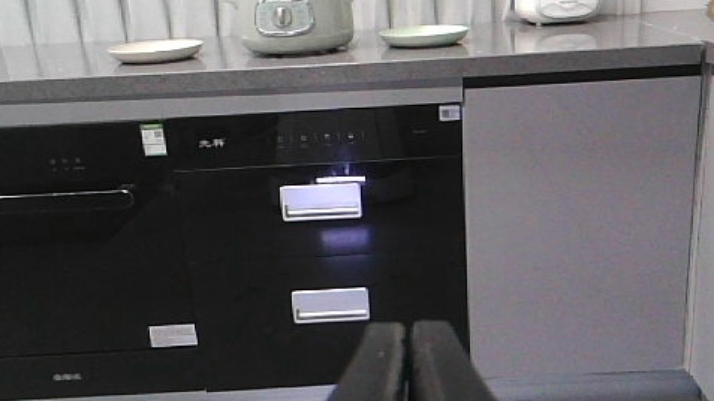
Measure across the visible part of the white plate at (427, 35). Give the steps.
Physical span ≈ 17.5 cm
Endpoints: (384, 39), (466, 33)
Span in pixels = √((466 - 384)² + (39 - 33)²) = 82 px
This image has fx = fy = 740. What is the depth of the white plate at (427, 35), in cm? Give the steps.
Distance = focal length × physical span / span in pixels = 740 × 17.5 / 82 = 157.9 cm
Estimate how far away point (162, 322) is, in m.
1.635
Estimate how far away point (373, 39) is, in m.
1.781
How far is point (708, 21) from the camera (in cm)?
169.6
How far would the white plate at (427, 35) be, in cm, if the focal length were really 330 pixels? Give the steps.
Distance = focal length × physical span / span in pixels = 330 × 17.5 / 82 = 70.4 cm
